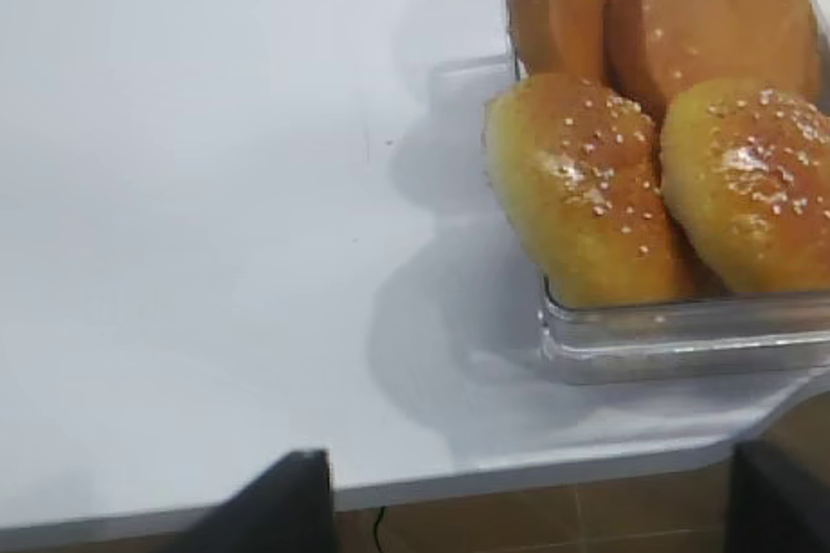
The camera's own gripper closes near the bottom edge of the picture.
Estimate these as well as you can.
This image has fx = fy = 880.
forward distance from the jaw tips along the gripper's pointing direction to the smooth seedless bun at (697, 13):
23.6 cm.
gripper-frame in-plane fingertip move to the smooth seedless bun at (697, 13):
6.4 cm right and 6.2 cm up.
